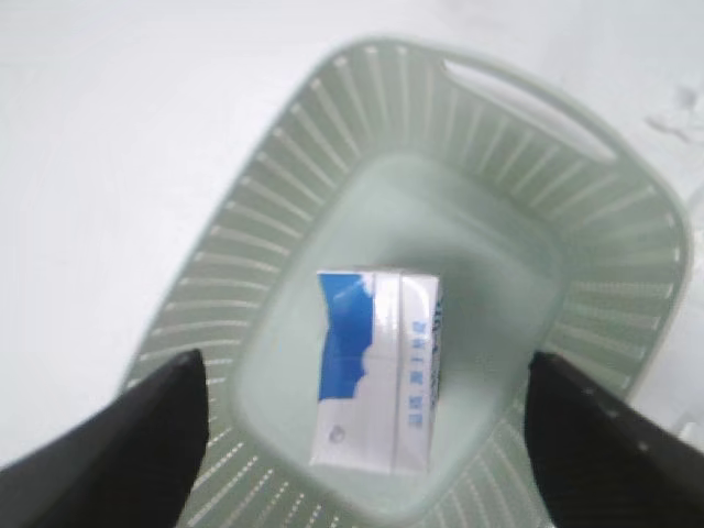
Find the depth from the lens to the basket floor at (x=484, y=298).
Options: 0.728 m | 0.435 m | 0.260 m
0.260 m
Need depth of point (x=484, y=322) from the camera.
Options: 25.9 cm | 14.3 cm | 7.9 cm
25.9 cm
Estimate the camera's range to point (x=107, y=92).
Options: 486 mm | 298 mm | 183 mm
298 mm
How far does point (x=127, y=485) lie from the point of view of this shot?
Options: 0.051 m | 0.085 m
0.085 m
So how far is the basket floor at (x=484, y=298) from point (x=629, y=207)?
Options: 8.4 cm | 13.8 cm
8.4 cm
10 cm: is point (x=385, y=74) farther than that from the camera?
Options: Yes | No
Yes
